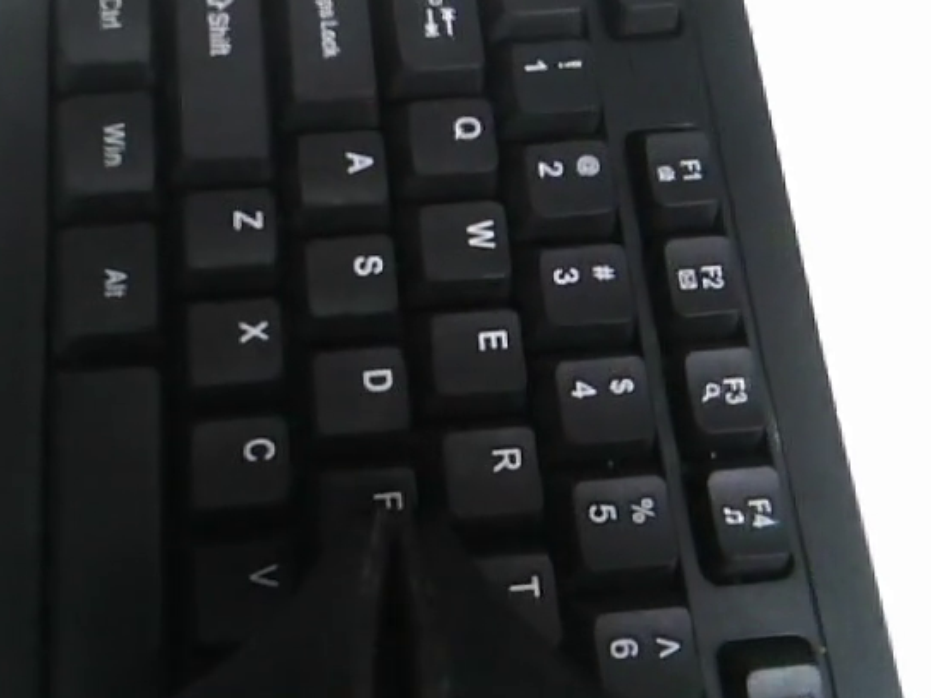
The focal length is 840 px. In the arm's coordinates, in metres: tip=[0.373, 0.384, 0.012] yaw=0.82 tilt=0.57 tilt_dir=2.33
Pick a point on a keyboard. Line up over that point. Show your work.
Keyboard: pixel (367, 276)
Going straight down, the gripper lands at: (390, 613)
Gap right in the picture ≈ -0.004 m
Gap up in the picture ≈ 0.051 m
Picture right, in the arm's axes = (cos(yaw), sin(yaw)) = (cos(0.82), sin(0.82)) = (0.682, 0.731)
Picture up, in the arm's axes = (-sin(yaw), cos(yaw)) = (-0.731, 0.682)
Move = gap right × picture right + gap up × picture up = -0.004 × (0.682, 0.731) + 0.051 × (-0.731, 0.682) = (-0.040, 0.032) m
New position = tip + move = (0.373, 0.384) + (-0.040, 0.032) = (0.333, 0.416) m
Length of the move = √((-0.040)² + 0.032²) = 0.051 m
Lined up before moving (within 0.02 m)? 0.051 ≥ 0.02, so no
